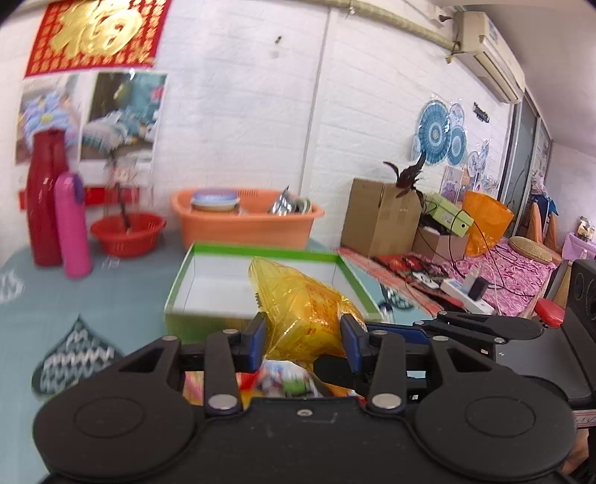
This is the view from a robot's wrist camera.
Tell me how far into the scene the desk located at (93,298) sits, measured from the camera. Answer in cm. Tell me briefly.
I'd estimate 35.9 centimetres.
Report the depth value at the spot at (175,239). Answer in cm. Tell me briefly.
It's 63.0 centimetres away.
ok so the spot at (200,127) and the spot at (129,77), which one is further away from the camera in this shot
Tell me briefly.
The spot at (200,127) is further away.
